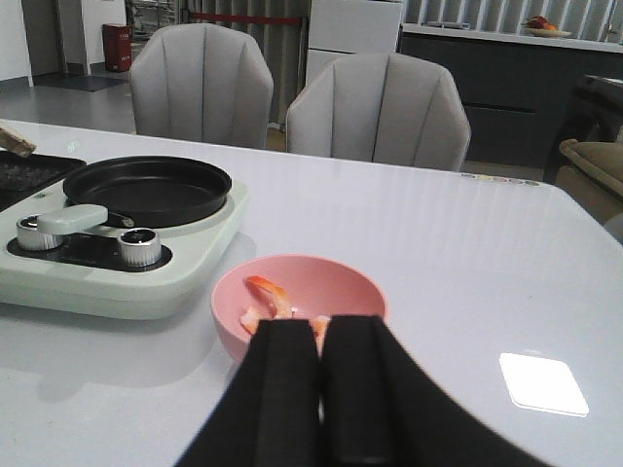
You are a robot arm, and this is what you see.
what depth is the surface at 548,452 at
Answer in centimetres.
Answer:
32.2 cm
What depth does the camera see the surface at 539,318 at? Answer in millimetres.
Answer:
467 mm
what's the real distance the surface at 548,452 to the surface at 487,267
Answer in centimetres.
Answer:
25.9 cm
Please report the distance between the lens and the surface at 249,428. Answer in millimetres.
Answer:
73 mm
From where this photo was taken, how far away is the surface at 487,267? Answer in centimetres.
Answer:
55.5 cm
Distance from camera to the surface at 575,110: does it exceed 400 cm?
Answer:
no
